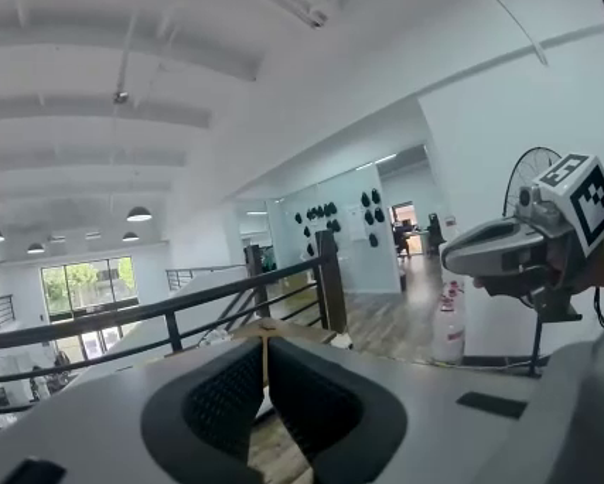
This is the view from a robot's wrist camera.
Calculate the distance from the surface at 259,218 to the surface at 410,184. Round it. 4.5 meters.
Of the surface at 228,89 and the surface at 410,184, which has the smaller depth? The surface at 228,89.
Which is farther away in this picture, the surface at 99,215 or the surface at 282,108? The surface at 99,215.
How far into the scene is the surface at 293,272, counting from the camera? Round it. 1.9 meters.
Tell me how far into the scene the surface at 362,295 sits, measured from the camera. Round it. 4.1 meters.
